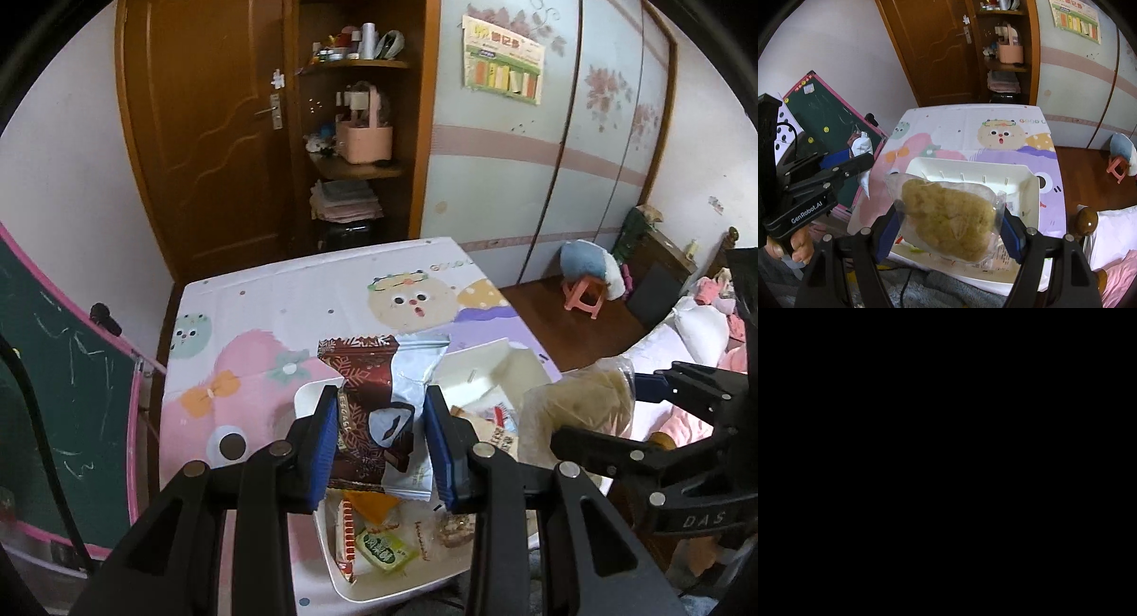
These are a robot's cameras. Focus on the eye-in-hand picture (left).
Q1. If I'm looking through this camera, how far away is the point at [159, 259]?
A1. About 1280 mm.

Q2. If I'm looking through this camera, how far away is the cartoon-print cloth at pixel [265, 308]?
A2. About 523 mm.

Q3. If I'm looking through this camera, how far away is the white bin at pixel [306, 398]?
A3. About 323 mm.

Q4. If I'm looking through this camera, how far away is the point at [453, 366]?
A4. About 379 mm.

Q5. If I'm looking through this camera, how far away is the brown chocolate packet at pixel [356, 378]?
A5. About 111 mm.

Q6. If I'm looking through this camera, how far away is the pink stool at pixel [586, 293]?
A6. About 1502 mm.

